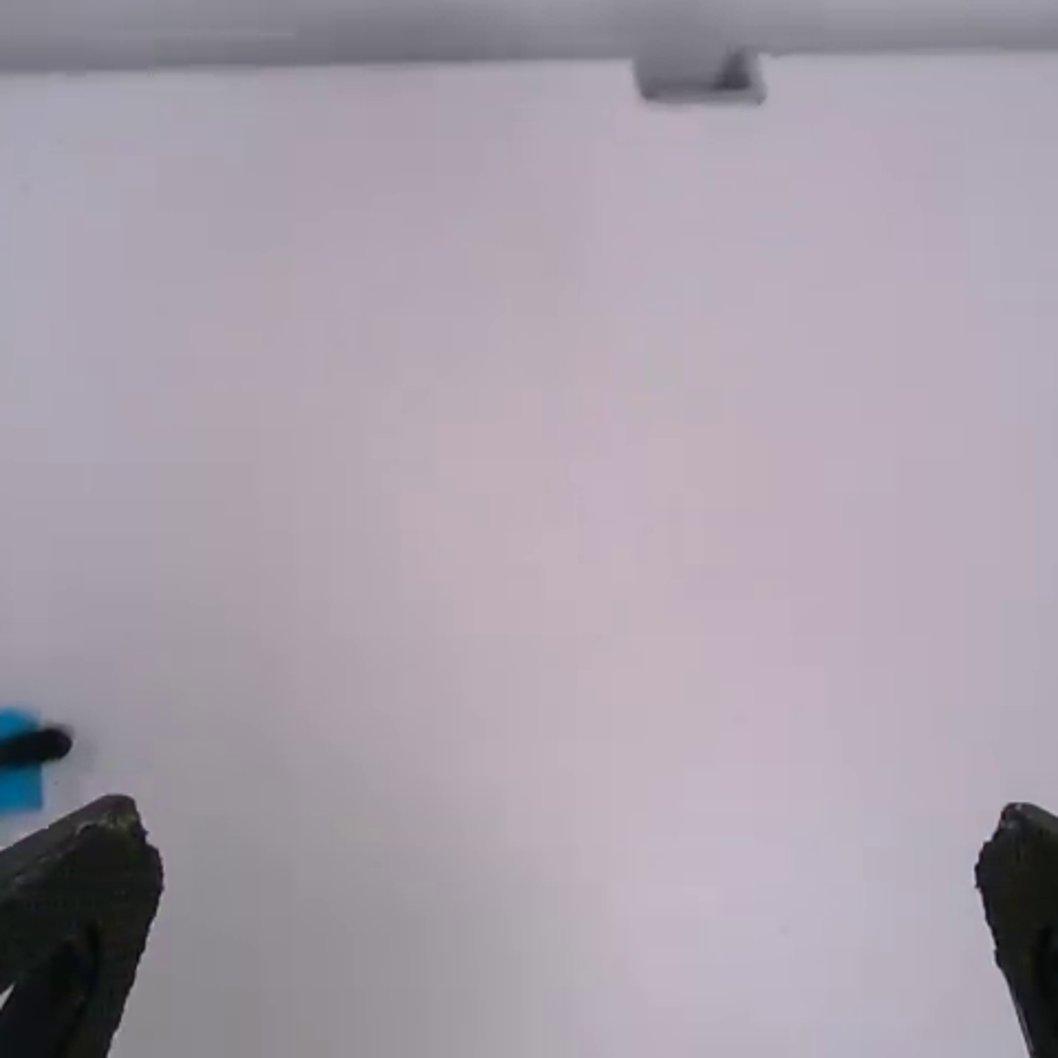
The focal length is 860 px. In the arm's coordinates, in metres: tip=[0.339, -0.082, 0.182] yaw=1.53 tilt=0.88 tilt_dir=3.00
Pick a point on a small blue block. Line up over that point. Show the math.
Small blue block: at (5, 792)
Where the gripper would land: (492, 893)
Error right in the image ≈ -0.154 m
Error up in the image ≈ 0.028 m
Image right, in the arm's axes = (cos(yaw), sin(yaw)) = (cos(1.53), sin(1.53)) = (0.041, 0.999)
Image up, in the arm's axes = (-sin(yaw), cos(yaw)) = (-0.999, 0.041)
Move = error right · image right + error up · image up = -0.154 · (0.041, 0.999) + 0.028 · (-0.999, 0.041) = (-0.034, -0.153) m
Target = tip + move = (0.339, -0.082) + (-0.034, -0.153) = (0.305, -0.235) m
Distance to move = √((-0.034)² + (-0.153)²) = 0.157 m
Lined up to begin with (within 0.02 m)? 0.157 ≥ 0.02, so no
